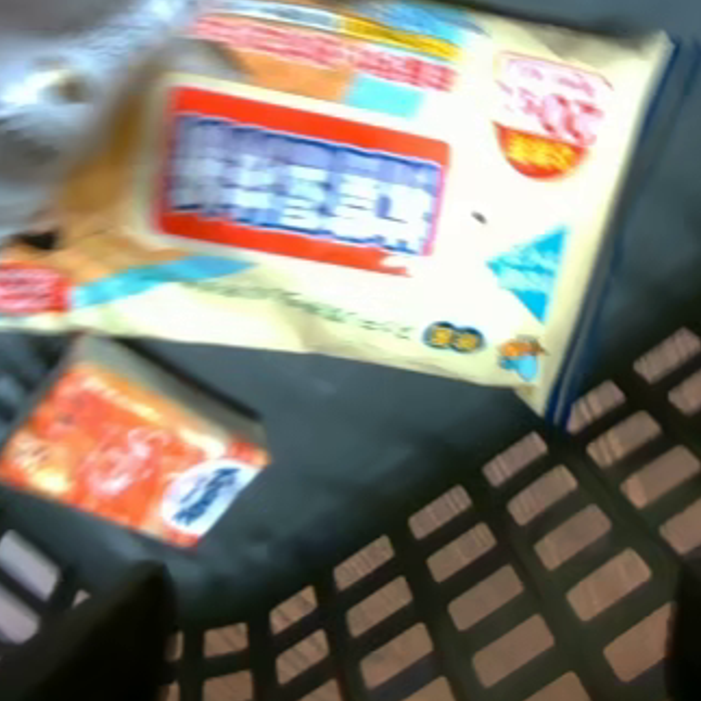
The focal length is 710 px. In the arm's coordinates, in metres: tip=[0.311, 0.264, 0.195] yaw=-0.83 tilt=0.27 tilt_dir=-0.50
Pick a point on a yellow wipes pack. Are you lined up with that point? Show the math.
Yellow wipes pack: at (341, 196)
Where the gripper would land: (292, 301)
Offset right in the picture ≈ 0.016 m
Offset up in the picture ≈ 0.033 m
Picture right, in the arm's axes = (cos(yaw), sin(yaw)) = (cos(-0.83), sin(-0.83)) = (0.675, -0.738)
Picture up, in the arm's axes = (-sin(yaw), cos(yaw)) = (0.738, 0.675)
Move = offset right × picture right + offset up × picture up = 0.016 × (0.675, -0.738) + 0.033 × (0.738, 0.675) = (0.035, 0.010) m
New position = tip + move = (0.311, 0.264) + (0.035, 0.010) = (0.346, 0.274) m
Distance to move = √(0.035² + 0.010²) = 0.036 m
Lined up (within 0.02 m)? 0.036 ≥ 0.02, so no
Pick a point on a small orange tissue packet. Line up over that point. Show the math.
Small orange tissue packet: at (133, 448)
Where the gripper would land: (292, 301)
Offset right in the picture ≈ -0.053 m
Offset up in the picture ≈ -0.046 m
Picture right, in the arm's axes = (cos(yaw), sin(yaw)) = (cos(-0.83), sin(-0.83)) = (0.675, -0.738)
Picture up, in the arm's axes = (-sin(yaw), cos(yaw)) = (0.738, 0.675)
Move = offset right × picture right + offset up × picture up = -0.053 × (0.675, -0.738) + (-0.046) × (0.738, 0.675) = (-0.070, 0.008) m
New position = tip + move = (0.311, 0.264) + (-0.070, 0.008) = (0.241, 0.272) m
Distance to move = √((-0.070)² + 0.008²) = 0.070 m
Lined up before the move (within 0.02 m)? 0.070 ≥ 0.02, so no
